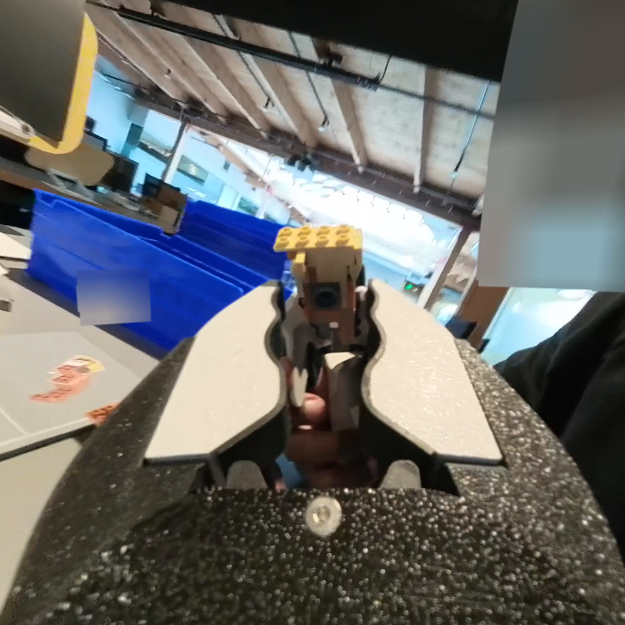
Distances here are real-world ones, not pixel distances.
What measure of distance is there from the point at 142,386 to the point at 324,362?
0.527ft

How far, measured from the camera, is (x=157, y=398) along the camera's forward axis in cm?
7.5

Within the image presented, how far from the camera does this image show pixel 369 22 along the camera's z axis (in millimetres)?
1935

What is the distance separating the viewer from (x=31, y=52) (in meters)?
0.442

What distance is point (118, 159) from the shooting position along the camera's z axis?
8.560ft

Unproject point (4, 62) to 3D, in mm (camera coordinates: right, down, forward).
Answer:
(-407, -333, 422)

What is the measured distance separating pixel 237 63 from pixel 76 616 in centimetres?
637.1

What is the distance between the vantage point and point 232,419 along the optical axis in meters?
0.070

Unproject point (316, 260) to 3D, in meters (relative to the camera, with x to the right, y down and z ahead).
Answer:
(0.002, -0.022, 0.126)

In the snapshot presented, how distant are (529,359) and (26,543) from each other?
0.420m

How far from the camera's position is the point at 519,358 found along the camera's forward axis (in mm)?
352

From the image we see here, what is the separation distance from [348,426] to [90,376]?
0.205 metres

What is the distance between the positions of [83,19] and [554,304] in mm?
5307

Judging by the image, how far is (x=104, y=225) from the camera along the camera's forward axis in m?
0.348

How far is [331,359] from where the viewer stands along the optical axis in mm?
230

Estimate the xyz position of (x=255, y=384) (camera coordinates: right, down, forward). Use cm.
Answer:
(-1.4, 1.8, 7.8)

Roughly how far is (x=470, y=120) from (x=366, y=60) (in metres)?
1.468

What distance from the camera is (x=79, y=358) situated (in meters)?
0.265
